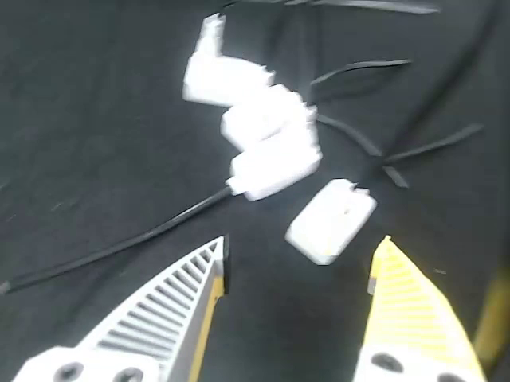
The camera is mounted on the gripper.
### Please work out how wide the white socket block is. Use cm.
I'd estimate 3.2 centimeters.

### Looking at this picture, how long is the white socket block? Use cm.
Roughly 5.3 centimeters at its longest.

